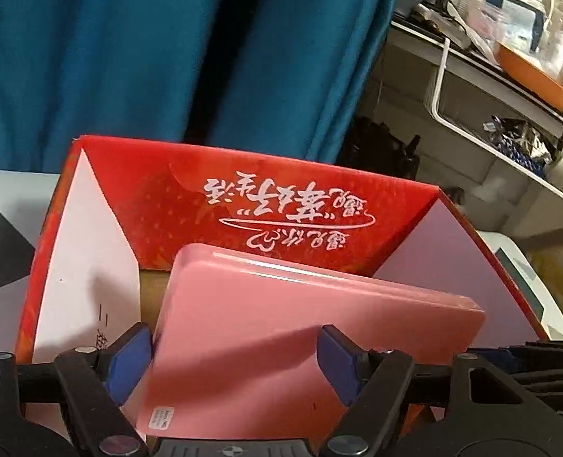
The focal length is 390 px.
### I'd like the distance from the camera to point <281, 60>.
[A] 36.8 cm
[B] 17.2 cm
A

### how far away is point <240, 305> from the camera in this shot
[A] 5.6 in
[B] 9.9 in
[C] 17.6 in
A

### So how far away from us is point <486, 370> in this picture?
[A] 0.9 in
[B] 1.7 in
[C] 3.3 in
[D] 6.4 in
C

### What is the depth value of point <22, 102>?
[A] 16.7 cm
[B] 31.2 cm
B

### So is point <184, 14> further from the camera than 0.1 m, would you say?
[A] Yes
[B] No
A

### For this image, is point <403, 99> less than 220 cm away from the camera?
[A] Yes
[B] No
A

